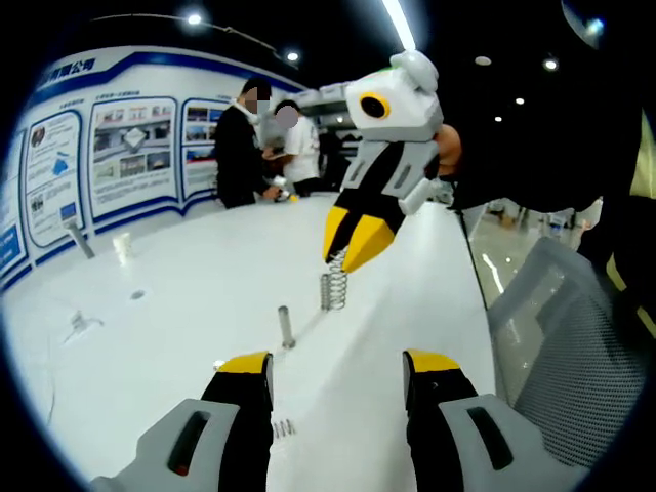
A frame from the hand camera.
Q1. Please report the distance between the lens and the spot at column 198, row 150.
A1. From the lens, the spot at column 198, row 150 is about 177.5 centimeters away.

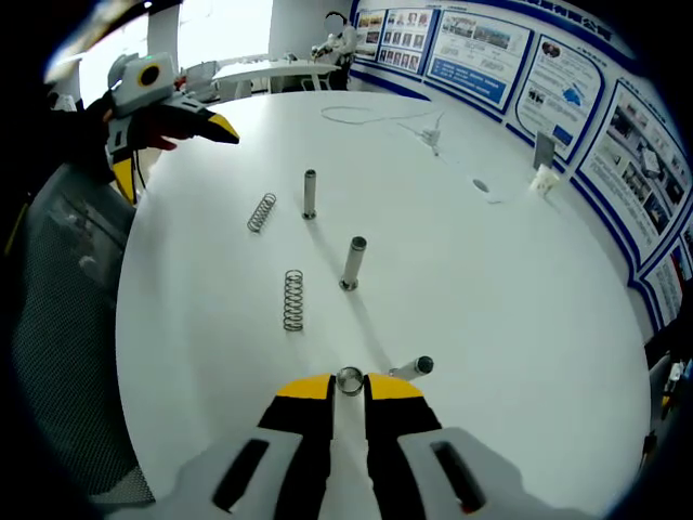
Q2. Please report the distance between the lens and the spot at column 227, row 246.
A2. From the lens, the spot at column 227, row 246 is about 21.0 centimeters away.

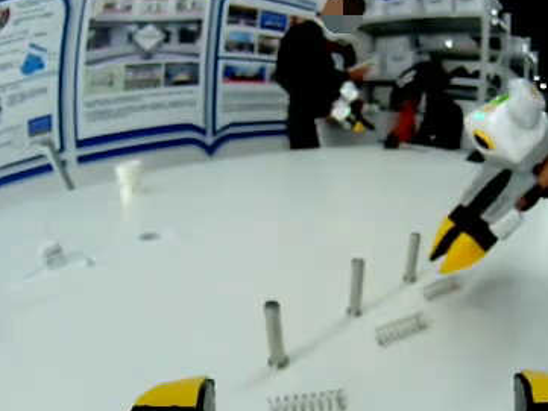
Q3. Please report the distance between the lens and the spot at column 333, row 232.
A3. From the lens, the spot at column 333, row 232 is about 49.1 centimeters away.

